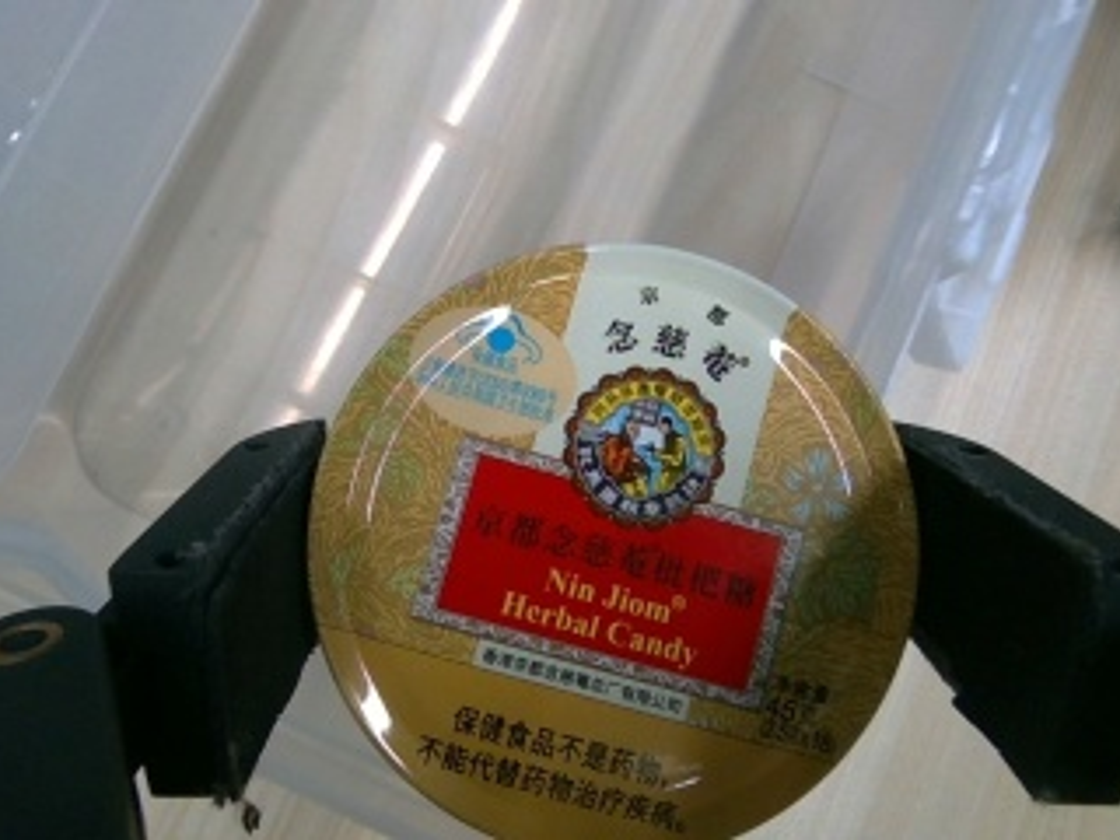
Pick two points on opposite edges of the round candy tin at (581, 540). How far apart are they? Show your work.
True size ~ 6.6 cm
Edges: (313, 540), (915, 540)
Apparent size = 915 - 313 = 602 px
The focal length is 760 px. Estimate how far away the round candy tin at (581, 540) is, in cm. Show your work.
Depth = focal length * true size / apparent size = 760 * 6.6 / 602 = 8.3 cm
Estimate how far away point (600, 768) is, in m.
0.082
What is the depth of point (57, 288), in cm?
23.1
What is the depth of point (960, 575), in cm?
8.4
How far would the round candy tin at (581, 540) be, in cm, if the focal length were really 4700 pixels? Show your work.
Depth = focal length * true size / apparent size = 4700 * 6.6 / 602 = 51.5 cm
